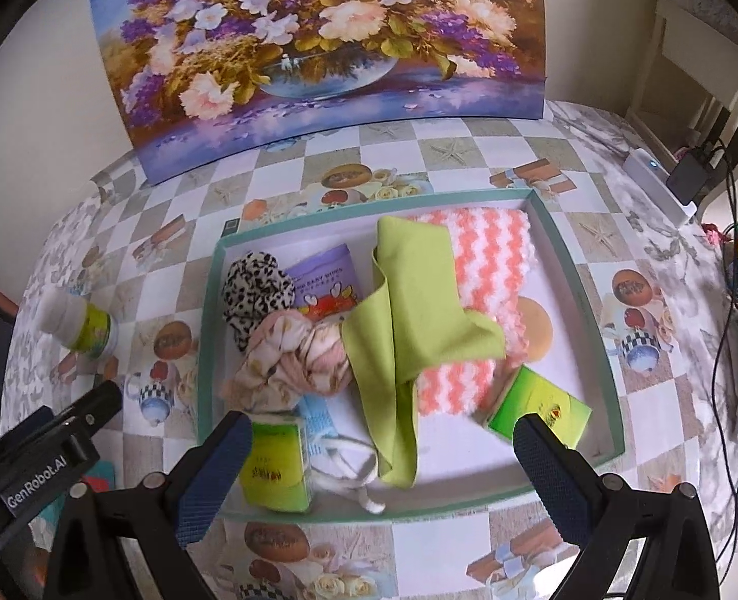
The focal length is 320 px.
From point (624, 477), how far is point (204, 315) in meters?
0.363

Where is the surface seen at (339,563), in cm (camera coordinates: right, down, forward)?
(-2.3, 18.3, 16.2)

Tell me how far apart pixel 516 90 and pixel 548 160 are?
0.114 m

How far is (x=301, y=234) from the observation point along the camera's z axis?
0.272 meters

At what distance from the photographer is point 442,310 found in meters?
0.162

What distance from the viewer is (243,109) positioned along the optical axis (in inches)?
13.04

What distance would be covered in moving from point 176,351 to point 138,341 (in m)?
0.066

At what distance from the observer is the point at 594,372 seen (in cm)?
18.3

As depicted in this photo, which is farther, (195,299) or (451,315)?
(195,299)

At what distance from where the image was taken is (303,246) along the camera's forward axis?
0.277 metres

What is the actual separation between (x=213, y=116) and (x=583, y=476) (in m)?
0.482

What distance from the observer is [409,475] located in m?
0.175

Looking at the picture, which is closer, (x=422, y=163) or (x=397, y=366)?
(x=397, y=366)

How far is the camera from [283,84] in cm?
31.3

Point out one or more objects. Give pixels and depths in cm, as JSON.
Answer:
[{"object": "soft lime-green cloth", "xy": [416, 320], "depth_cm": 15.5}, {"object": "shallow teal-rimmed tray", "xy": [587, 316], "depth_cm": 19.2}]

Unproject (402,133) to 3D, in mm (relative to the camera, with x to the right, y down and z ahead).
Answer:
(39, -203, 341)

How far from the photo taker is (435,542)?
0.161 m

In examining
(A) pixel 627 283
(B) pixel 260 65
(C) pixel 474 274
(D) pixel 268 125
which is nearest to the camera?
(C) pixel 474 274
